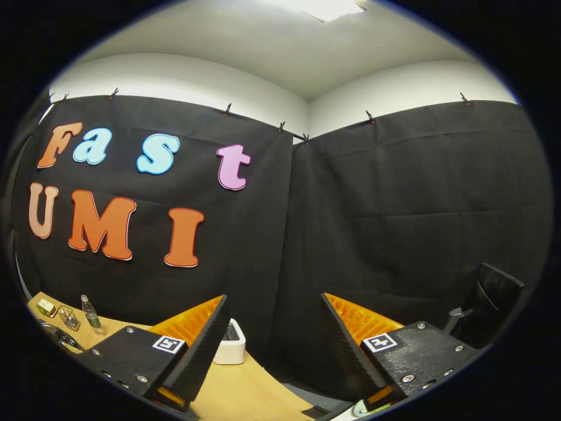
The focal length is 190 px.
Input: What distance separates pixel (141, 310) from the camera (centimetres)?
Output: Around 53.9 centimetres.
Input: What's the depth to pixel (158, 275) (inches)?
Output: Depth: 24.8 inches.
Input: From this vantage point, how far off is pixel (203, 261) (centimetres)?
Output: 75.4 centimetres, roughly.
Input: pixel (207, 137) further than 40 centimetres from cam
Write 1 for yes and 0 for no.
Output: 1
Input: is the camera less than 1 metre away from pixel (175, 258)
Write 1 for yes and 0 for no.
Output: 1
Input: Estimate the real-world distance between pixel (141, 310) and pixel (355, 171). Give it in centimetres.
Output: Approximately 123.6 centimetres.
